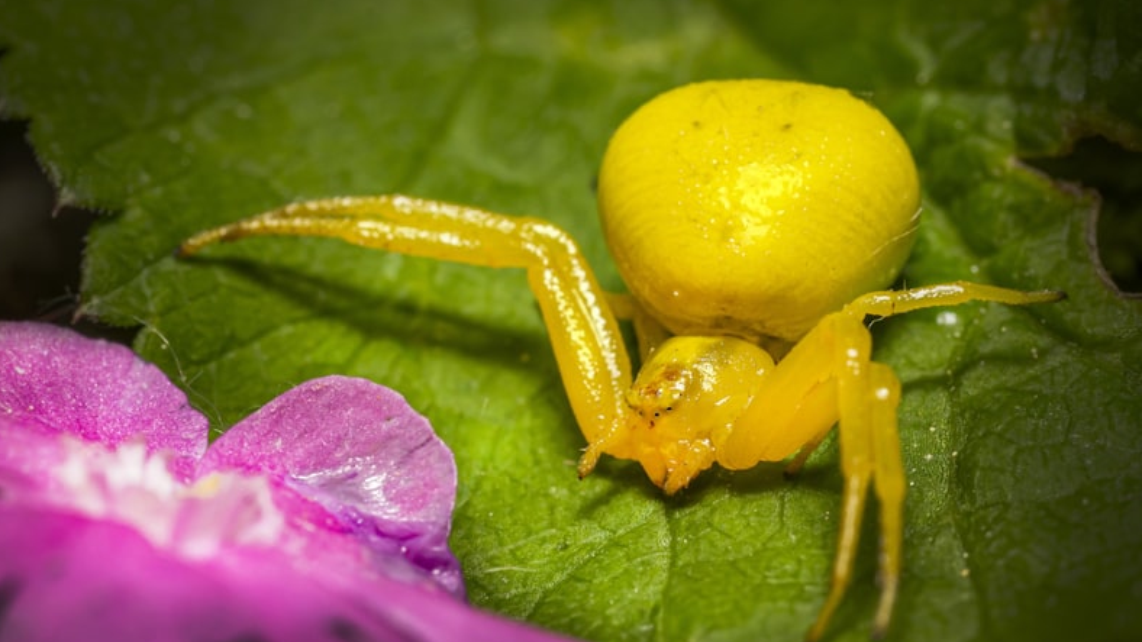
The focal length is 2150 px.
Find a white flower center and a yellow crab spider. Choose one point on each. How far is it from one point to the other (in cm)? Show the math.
White flower center: pixel (168, 499), depth ≈ 4.5 cm
Yellow crab spider: pixel (716, 290), depth ≈ 5.4 cm
Gap across the image ≈ 1.3 cm
Depth gap = 5.4 - 4.5 = 0.9 cm
Distance = √(gap across the image² + depth gap²) = √(1.3² + 0.9²) = 1.6 cm
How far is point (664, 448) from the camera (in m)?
0.05
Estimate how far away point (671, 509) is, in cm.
5.3
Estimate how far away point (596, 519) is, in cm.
5.3
